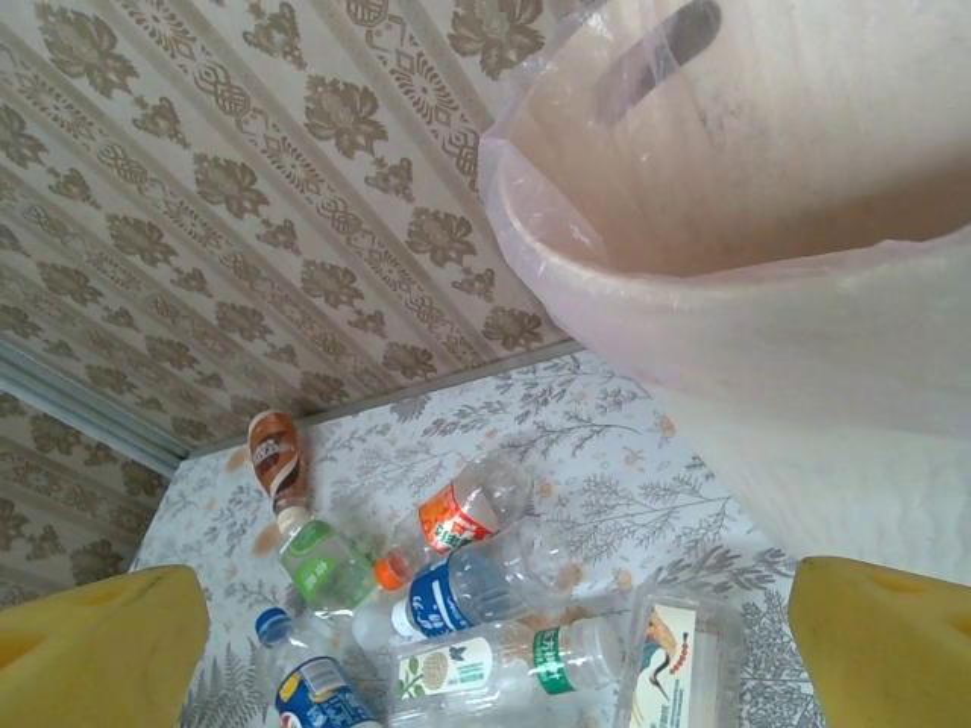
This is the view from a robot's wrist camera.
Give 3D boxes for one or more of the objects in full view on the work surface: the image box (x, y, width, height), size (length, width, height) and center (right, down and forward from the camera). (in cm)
- clear plastic bottle: [352, 517, 223, 134], [18.8, 6.1, 6.8], [-2.1, 18.5, 45.4] cm

